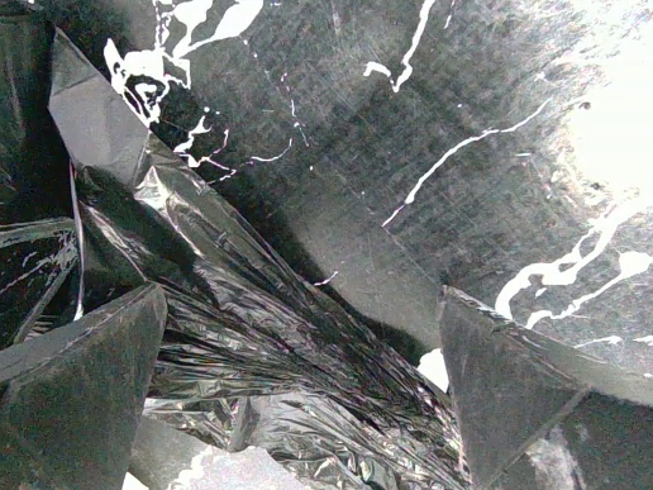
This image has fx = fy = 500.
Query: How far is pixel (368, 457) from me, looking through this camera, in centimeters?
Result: 18.6 cm
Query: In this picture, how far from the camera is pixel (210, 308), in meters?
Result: 0.170 m
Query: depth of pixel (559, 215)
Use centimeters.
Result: 13.6 cm
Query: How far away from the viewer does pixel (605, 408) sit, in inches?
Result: 2.7 in
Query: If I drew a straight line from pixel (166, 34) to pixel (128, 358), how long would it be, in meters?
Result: 0.090 m
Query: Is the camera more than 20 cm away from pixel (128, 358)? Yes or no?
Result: no
